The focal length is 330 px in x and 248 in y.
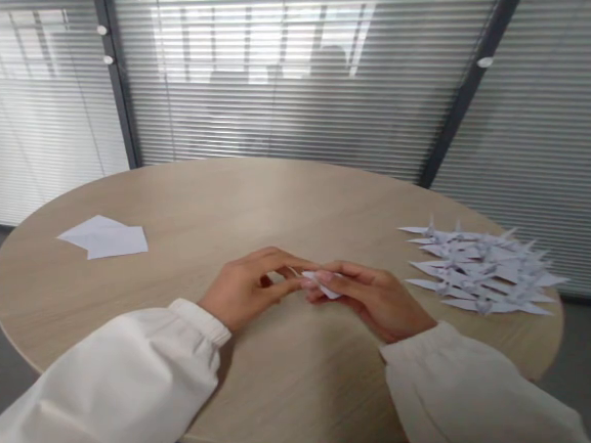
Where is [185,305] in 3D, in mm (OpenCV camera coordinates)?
(-103, 105, 295)

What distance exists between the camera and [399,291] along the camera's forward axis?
328 mm

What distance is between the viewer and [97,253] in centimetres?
44.3

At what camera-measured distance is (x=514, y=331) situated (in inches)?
16.66

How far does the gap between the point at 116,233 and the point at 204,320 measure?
0.313 metres

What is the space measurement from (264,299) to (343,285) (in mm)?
78

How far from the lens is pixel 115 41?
939 millimetres

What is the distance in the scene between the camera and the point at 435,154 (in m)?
1.207

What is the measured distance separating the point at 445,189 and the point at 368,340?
101.7cm

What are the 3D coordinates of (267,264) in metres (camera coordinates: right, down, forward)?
(-0.028, 0.053, 0.310)

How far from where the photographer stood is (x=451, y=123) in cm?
113.5

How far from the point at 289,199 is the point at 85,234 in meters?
0.396

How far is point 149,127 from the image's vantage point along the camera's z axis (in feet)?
3.859

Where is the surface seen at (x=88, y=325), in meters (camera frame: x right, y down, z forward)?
(-0.229, 0.156, 0.332)

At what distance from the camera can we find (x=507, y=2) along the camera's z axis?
0.906 metres

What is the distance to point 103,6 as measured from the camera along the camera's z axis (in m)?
0.867
